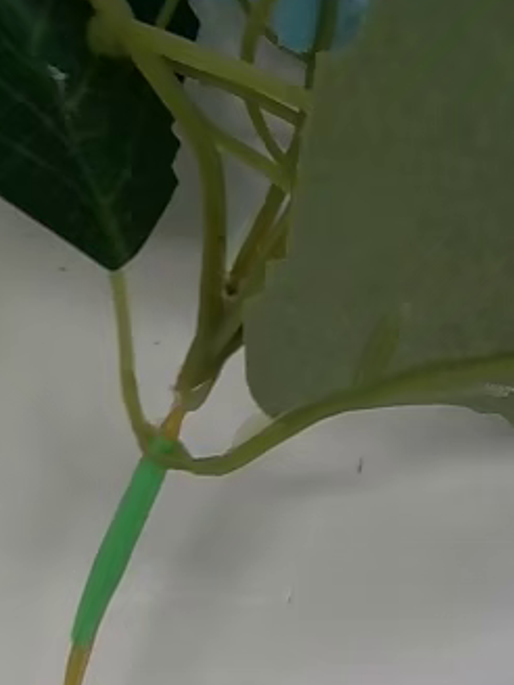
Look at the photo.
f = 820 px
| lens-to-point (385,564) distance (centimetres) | 13.6 |
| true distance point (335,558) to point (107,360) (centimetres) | 5.0 |
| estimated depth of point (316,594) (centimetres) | 13.7 |
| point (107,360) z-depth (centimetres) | 12.8 |
